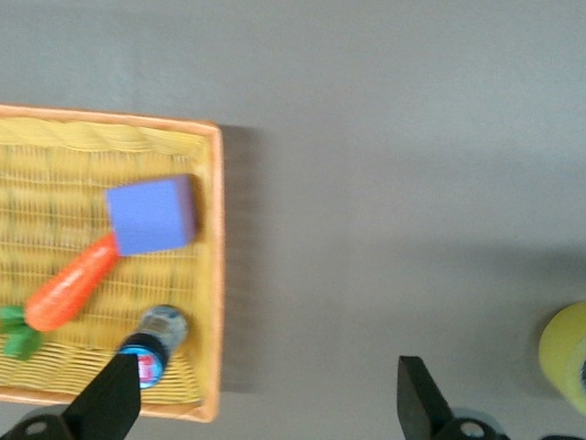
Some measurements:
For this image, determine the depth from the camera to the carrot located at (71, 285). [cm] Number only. 42.5
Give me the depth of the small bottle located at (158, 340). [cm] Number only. 39.7
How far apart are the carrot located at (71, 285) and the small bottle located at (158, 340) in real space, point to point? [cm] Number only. 10.7
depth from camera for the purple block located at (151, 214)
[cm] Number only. 38.2
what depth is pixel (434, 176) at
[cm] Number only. 43.8
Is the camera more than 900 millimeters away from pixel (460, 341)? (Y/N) N
